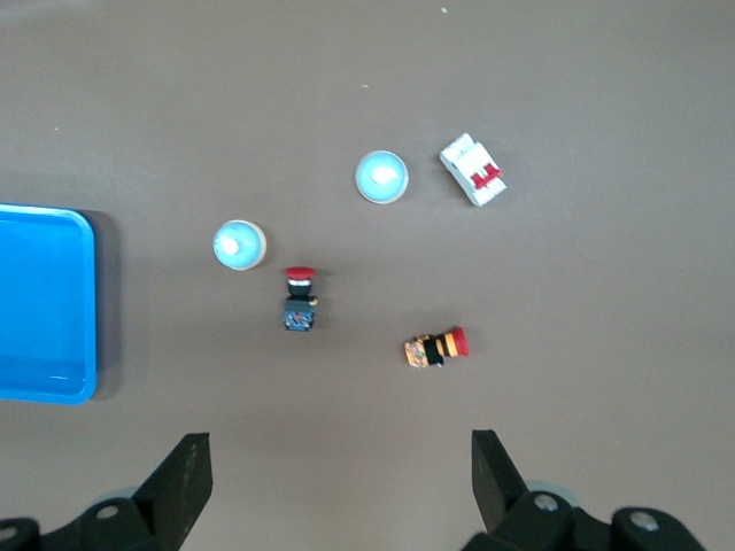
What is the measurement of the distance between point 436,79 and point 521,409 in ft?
1.435

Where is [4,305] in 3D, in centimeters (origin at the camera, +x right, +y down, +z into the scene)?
(-50.6, 4.0, 60.9)

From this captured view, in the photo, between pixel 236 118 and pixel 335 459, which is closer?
pixel 236 118

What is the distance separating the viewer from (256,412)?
61.3cm

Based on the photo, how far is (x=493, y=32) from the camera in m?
0.528

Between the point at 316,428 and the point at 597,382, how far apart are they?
0.381 m

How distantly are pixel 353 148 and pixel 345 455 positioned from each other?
41.2 centimetres

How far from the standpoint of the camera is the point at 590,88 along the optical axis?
0.530 meters

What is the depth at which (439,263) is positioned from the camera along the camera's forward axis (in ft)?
1.872

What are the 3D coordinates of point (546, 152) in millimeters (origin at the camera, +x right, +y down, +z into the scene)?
(216, -154, 543)

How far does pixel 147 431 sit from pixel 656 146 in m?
0.769

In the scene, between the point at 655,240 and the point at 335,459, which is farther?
the point at 335,459

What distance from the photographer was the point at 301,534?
636mm

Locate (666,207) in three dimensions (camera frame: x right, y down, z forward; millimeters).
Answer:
(366, -87, 543)

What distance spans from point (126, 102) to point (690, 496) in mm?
908

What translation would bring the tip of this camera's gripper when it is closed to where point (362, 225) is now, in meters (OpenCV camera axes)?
(0.001, -0.126, 0.406)

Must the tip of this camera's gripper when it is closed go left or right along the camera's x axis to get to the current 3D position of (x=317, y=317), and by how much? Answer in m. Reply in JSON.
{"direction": "left", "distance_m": 0.059}

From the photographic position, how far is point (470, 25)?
52.8cm

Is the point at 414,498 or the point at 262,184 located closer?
the point at 262,184

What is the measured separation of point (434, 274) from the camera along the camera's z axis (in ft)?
1.880

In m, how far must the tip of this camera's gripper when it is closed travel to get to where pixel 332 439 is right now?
0.479

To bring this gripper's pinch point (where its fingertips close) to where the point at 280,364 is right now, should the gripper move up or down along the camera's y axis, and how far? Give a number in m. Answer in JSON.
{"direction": "down", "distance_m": 0.058}

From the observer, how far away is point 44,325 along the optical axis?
24.01 inches

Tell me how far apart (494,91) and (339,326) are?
0.353 metres

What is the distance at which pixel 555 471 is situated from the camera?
60.0 centimetres
